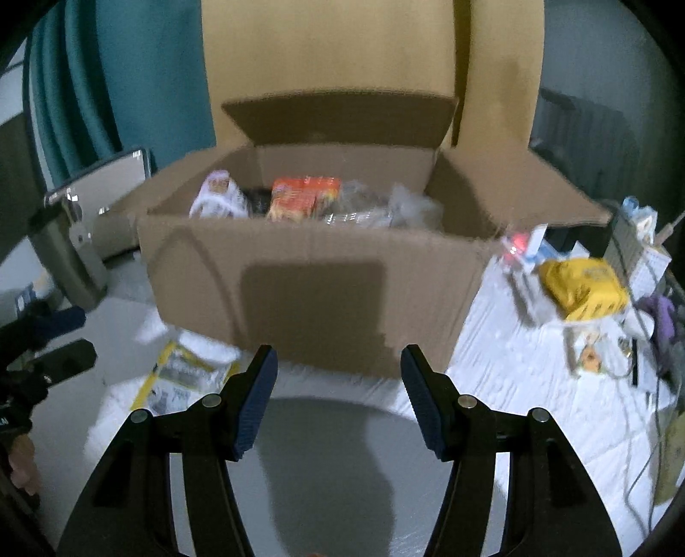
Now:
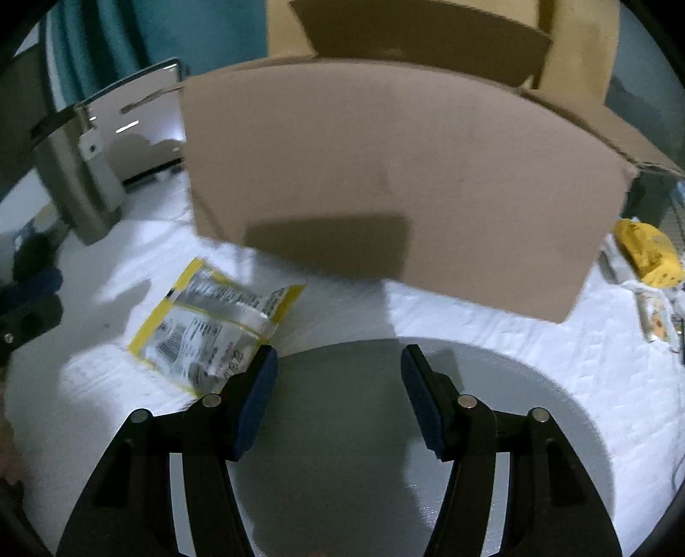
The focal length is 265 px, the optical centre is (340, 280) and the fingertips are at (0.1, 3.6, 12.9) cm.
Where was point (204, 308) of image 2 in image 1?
[180, 380]
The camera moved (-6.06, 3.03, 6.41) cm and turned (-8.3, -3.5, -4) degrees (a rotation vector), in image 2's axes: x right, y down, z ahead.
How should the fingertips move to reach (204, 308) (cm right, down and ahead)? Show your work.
Match in image 1: (180, 380)
Lens distortion: too large to triangulate
Estimated depth ≈ 13.8 cm
Right of the camera ≈ -7.8 cm
Down from the camera ≈ 1.7 cm
Offset = (right, down, depth) − fingertips = (-7.8, 1.7, 13.8) − (0.1, 3.6, 12.9) = (-7.9, -1.9, 0.9) cm
Would closing now pinch that exact spot? no
